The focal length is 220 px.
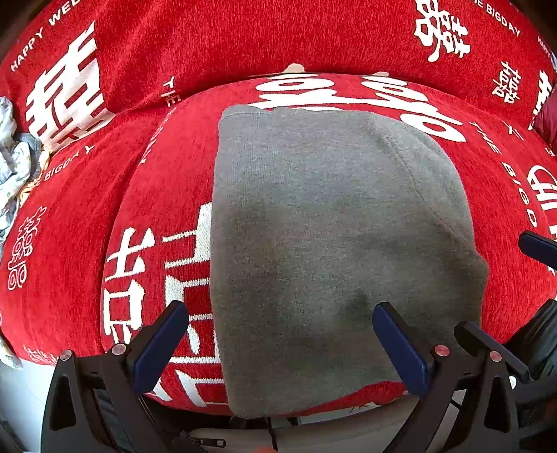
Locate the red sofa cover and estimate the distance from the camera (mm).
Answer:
[163,181], 231 mm

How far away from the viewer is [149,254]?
18.5cm

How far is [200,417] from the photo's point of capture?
0.18m

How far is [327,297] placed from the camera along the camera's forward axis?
11.9 cm

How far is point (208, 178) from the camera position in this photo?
0.21 meters

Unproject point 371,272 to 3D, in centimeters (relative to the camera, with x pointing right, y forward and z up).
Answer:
(5.6, 12.3, -2.7)

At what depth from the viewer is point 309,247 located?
13.0cm

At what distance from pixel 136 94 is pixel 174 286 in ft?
1.43

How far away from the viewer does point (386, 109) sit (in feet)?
0.89

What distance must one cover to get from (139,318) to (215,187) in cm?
14.0

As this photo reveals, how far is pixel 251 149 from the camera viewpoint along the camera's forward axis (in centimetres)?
17.1

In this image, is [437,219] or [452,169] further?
[452,169]

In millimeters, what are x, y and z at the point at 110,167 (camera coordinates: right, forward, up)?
(-285, 287, 105)

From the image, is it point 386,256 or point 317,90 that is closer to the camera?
point 386,256

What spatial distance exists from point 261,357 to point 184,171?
205 millimetres

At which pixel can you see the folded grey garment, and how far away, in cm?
[331,245], 13.0 cm

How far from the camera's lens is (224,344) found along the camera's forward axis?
11.5 cm

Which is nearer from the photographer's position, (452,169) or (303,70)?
(452,169)

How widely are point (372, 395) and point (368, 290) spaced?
98 mm
